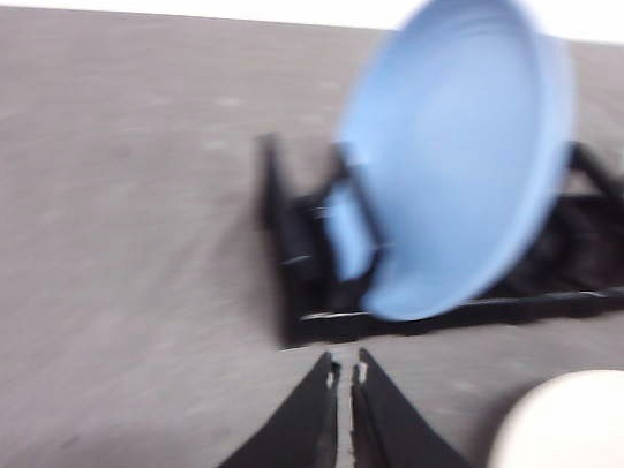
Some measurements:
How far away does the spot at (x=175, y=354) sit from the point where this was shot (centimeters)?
31.5cm
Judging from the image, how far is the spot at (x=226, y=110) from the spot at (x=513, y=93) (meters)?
0.308m
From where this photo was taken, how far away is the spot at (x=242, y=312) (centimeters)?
34.1cm
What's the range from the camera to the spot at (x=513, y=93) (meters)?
0.281m
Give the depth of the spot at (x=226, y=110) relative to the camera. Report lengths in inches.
20.4in
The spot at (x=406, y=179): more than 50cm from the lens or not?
No
